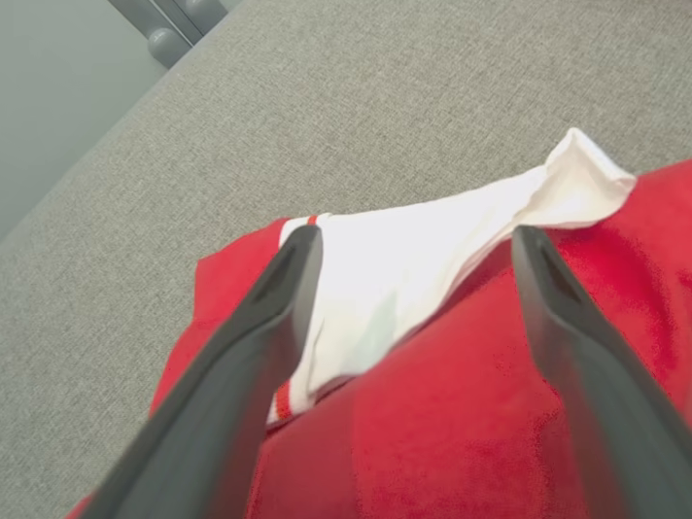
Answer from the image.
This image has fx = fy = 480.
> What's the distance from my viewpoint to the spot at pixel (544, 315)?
8.0 cm
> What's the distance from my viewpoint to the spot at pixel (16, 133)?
54.7 cm
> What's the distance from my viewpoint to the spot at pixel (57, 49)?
52.4 cm
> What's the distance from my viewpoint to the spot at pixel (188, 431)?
6.6 cm
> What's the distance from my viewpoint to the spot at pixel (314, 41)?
28.0 cm
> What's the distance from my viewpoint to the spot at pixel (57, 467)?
23.6 cm
